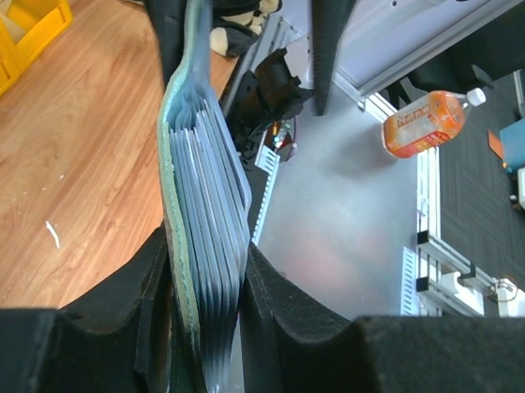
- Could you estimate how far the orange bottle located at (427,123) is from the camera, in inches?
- 32.4 inches
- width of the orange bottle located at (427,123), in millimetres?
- 104 millimetres
